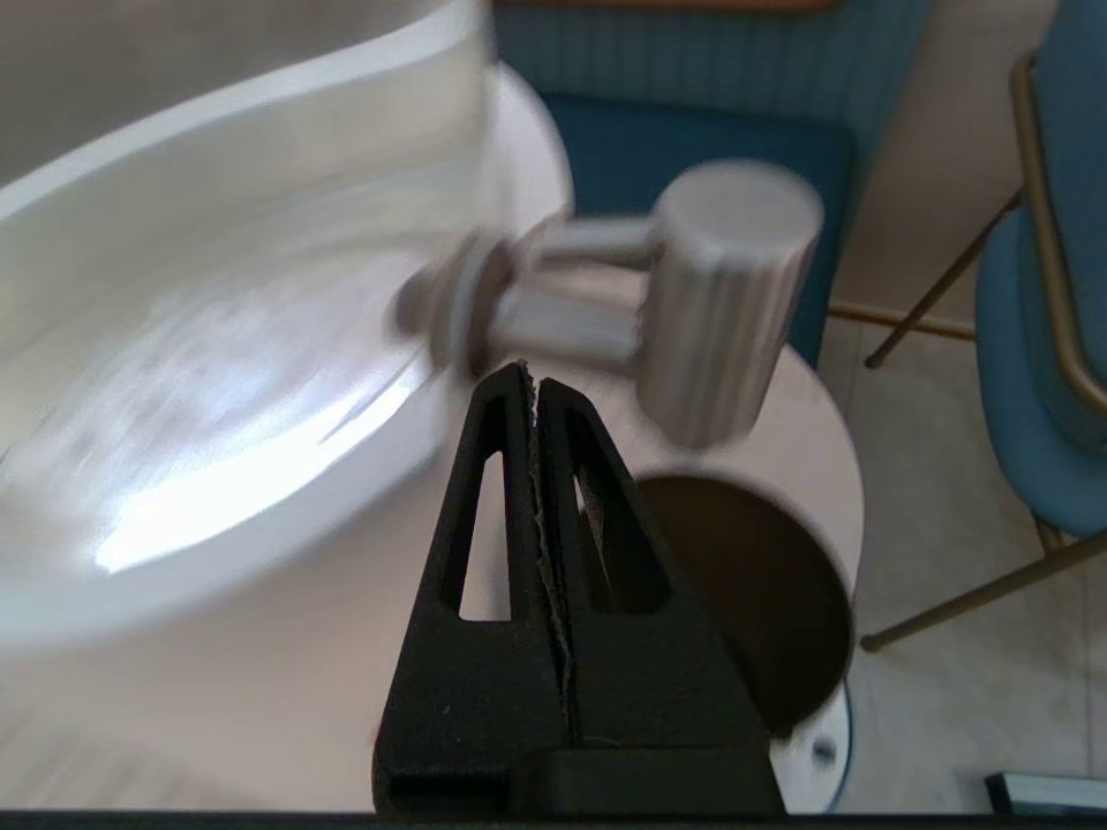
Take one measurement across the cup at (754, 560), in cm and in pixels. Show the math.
True span ≈ 6.4 cm
Endpoints: (708, 478), (829, 695)
Apparent span = √((829 - 708)² + (695 - 478)²) = 248 px
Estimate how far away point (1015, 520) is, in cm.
113.1
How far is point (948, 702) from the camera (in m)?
1.01
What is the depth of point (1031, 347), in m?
0.78
